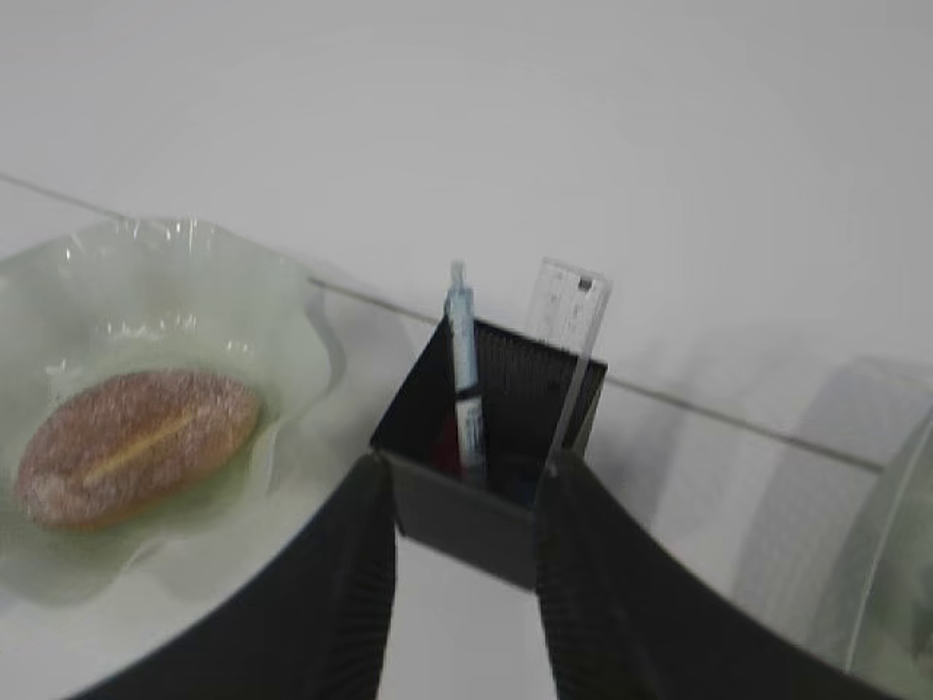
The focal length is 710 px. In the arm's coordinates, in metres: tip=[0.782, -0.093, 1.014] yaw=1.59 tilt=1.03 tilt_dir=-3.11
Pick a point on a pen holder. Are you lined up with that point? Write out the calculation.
Pen holder: at (484, 528)
Spot straight below the gripper: (469, 684)
Error right in the picture ~ 0.007 m
Error up in the picture ~ 0.046 m
Picture right, in the arm's axes = (cos(yaw), sin(yaw)) = (cos(1.59), sin(1.59)) = (-0.019, 1.000)
Picture up, in the arm's axes = (-sin(yaw), cos(yaw)) = (-1.000, -0.019)
Move = error right * picture right + error up * picture up = 0.007 * (-0.019, 1.000) + 0.046 * (-1.000, -0.019) = (-0.046, 0.006) m
Goal = tip + move = (0.782, -0.093) + (-0.046, 0.006) = (0.736, -0.087) m
Distance to move = sqrt((-0.046)**2 + 0.006**2) = 0.046 m
Lined up (within 0.02 m)? 0.046 >= 0.02, so no
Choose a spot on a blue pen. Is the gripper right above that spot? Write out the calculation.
Blue pen: at (461, 295)
Spot straight below the gripper: (469, 684)
Error right in the picture ~ 0.000 m
Error up in the picture ~ 0.125 m
Picture right, in the arm's axes = (cos(yaw), sin(yaw)) = (cos(1.59), sin(1.59)) = (-0.019, 1.000)
Picture up, in the arm's axes = (-sin(yaw), cos(yaw)) = (-1.000, -0.019)
Move = error right * picture right + error up * picture up = 0.000 * (-0.019, 1.000) + 0.125 * (-1.000, -0.019) = (-0.125, -0.002) m
Goal = tip + move = (0.782, -0.093) + (-0.125, -0.002) = (0.657, -0.095) m
Distance to move = sqrt((-0.125)**2 + (-0.002)**2) = 0.125 m
Lined up (within 0.02 m)? 0.125 >= 0.02, so no
